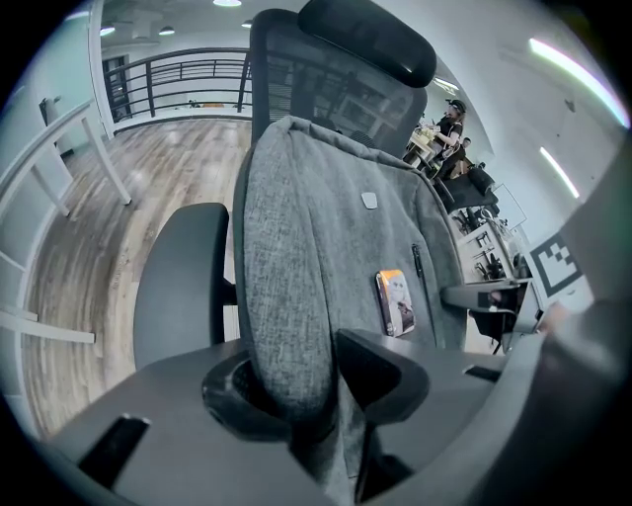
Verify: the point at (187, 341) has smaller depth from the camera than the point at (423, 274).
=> yes
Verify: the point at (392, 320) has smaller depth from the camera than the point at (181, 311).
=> no
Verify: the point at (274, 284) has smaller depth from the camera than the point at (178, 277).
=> yes
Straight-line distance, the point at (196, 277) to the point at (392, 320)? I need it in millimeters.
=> 184
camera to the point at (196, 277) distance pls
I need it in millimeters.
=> 114
